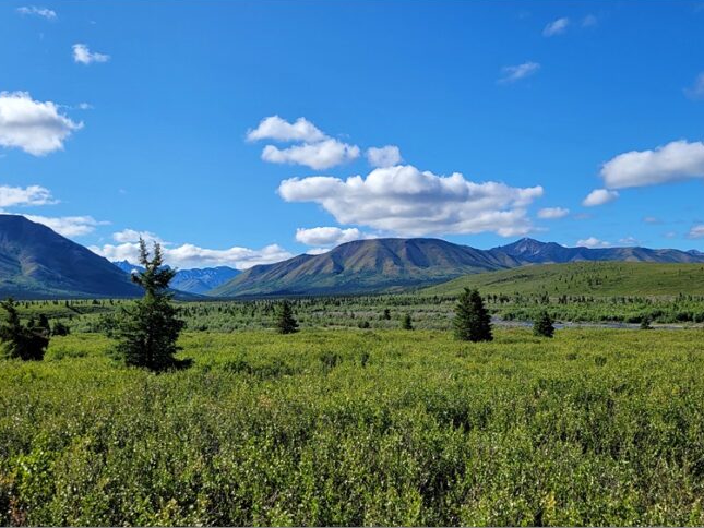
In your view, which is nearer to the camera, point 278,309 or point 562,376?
point 562,376

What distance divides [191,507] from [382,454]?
3030 millimetres

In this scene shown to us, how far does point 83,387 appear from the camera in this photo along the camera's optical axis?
1374 centimetres

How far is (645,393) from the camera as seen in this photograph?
12.1 metres

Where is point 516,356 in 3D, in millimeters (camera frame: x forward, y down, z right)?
(24972, 5180, 9287)

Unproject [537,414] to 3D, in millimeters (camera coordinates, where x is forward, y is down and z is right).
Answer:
(9722, 3287, 4076)

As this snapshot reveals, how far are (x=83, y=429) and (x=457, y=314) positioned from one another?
35881 millimetres

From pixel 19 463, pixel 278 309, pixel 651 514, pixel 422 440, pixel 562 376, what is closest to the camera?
pixel 651 514

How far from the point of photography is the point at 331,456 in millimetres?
7508

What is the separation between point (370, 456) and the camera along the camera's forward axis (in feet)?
24.2

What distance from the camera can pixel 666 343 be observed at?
110ft

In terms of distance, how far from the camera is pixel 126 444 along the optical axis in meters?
8.00

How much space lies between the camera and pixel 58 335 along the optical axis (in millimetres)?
55254

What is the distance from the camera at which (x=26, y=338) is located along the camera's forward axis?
28412 millimetres

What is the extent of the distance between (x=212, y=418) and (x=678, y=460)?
8988 millimetres

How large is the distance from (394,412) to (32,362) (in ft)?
74.8

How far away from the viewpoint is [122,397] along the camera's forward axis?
1171 centimetres

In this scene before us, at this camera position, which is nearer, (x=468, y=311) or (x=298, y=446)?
(x=298, y=446)

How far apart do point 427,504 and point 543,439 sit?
369cm

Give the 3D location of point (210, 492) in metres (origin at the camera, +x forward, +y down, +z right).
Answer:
(6.51, 3.27, -2.02)

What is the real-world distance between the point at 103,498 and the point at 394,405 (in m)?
6.95

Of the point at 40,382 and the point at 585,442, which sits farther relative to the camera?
the point at 40,382

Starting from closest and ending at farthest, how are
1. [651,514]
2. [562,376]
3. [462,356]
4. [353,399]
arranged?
[651,514] → [353,399] → [562,376] → [462,356]
